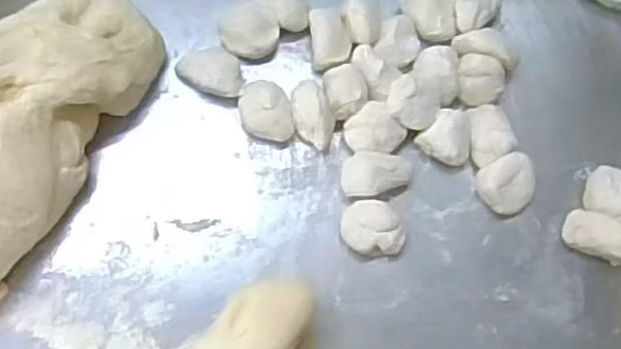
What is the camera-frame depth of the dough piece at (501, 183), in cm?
48.5
